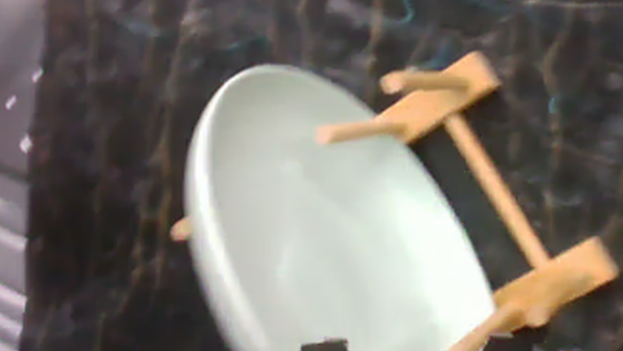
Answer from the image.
distance camera to the point at [553, 177] (centimetres): 44.0
closer to camera (the point at [186, 131] vs the point at [369, 286]): point at [369, 286]
foreground pick, the point at [476, 33] vs the point at [37, 54]: point at [476, 33]
camera-to-point at [572, 4] distance (centimetres): 42.4
the point at [376, 112] depth estimate (centimetres): 48.3
estimated 3D distance, the point at [553, 177] to the point at [376, 112] (centimetres): 10.5
3D distance between the point at [37, 54] and the point at [476, 33] (centimetres): 29.1
